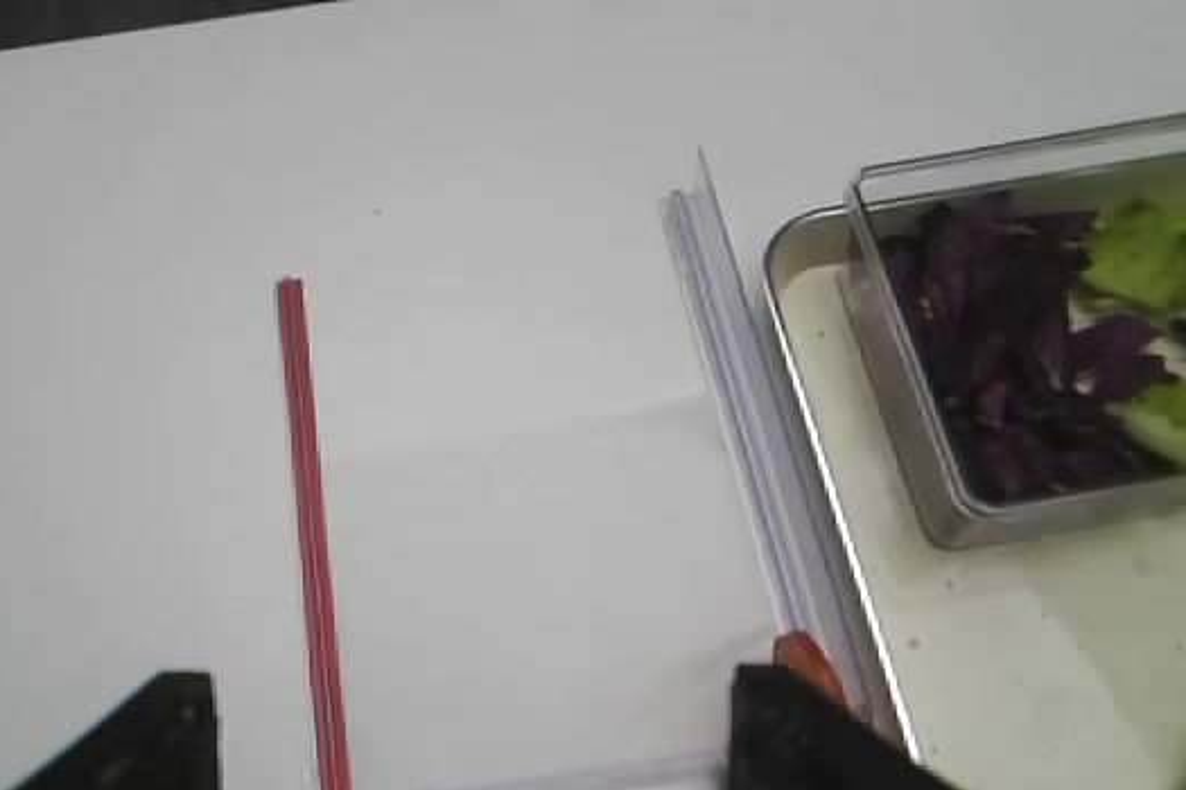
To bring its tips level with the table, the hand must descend 258 millimetres.
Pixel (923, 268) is 16 millimetres above the table.
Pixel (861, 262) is 19 millimetres above the table.
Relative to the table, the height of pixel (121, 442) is 0 millimetres.
